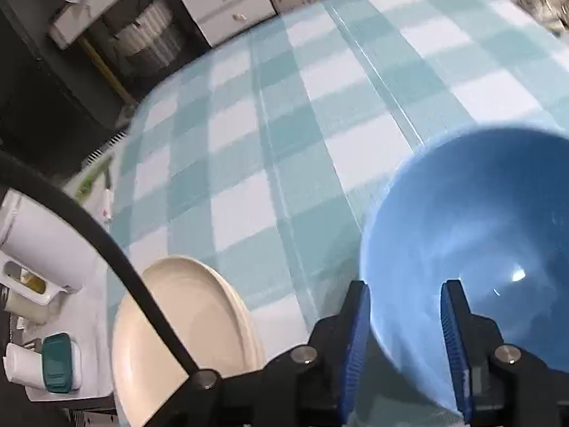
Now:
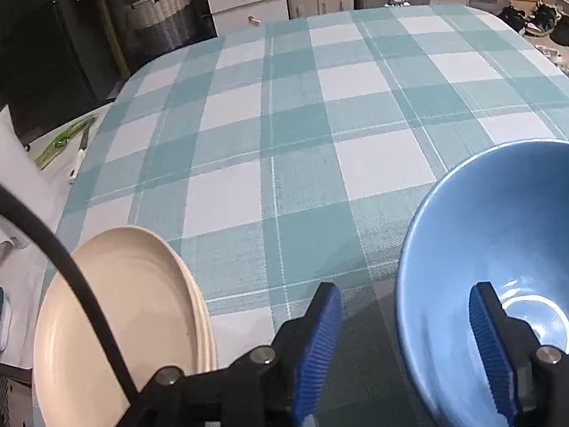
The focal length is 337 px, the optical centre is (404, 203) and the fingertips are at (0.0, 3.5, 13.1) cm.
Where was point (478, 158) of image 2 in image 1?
[431, 148]
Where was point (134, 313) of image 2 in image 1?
[190, 325]
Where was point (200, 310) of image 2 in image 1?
[240, 312]
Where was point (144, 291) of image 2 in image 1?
[194, 305]
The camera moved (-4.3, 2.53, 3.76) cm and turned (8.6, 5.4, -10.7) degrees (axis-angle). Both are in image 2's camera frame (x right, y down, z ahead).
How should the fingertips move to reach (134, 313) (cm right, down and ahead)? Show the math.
In image 1: (190, 325)
Lens distortion: too large to triangulate
Depth by eye ≈ 18.6 cm
Right of the camera ≈ -20.7 cm
Down from the camera ≈ 8.5 cm
Offset = (right, down, depth) - fingertips = (-20.7, 8.5, 18.6) - (0.0, 3.5, 13.1) = (-20.7, 5.0, 5.5) cm
Between the fingers? no
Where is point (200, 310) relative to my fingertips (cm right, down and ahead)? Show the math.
In image 1: (240, 312)
Lens distortion: too large to triangulate
Depth by eye ≈ 16.5 cm
Right of the camera ≈ -12.1 cm
Down from the camera ≈ 6.3 cm
Offset = (right, down, depth) - fingertips = (-12.1, 6.3, 16.5) - (0.0, 3.5, 13.1) = (-12.1, 2.8, 3.4) cm
Between the fingers? no
